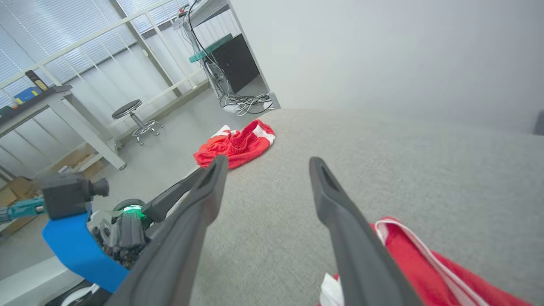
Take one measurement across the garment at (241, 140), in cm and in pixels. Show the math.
True span ≈ 18.0 cm
Opposite edges: (198, 163), (269, 126)
Span in pixels = √((269 - 198)² + (163 - 126)²) = 80 px
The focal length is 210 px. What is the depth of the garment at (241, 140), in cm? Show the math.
Distance = focal length · true span / span in pixels = 210 · 18.0 / 80 = 47.2 cm
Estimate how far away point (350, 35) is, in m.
0.621
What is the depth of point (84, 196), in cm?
16.4
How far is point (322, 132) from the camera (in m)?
0.439
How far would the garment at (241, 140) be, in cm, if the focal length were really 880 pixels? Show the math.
Distance = focal length · true span / span in pixels = 880 · 18.0 / 80 = 198.0 cm
